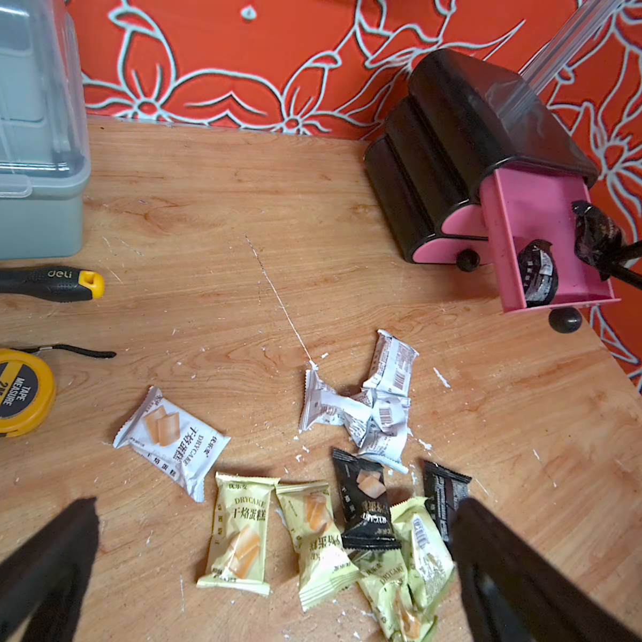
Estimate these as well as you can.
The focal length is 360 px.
1. Poking the white packet at x=174, y=440 so it moves away from the image's vertical centre line: left or right side? Answer in JSON.
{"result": "right"}
2. Hand placement for shoving the black packet at x=367, y=511 toward the gripper: right or left side of it, from the camera's view? Answer in JSON.
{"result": "right"}
3. Name the side of the black packet at x=367, y=511 where the yellow tape measure isn't, left or right. Answer in JSON.
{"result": "right"}
4. From the camera's view, to which side is the yellow tape measure displaced from the gripper, left or right? Answer in JSON.
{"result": "left"}
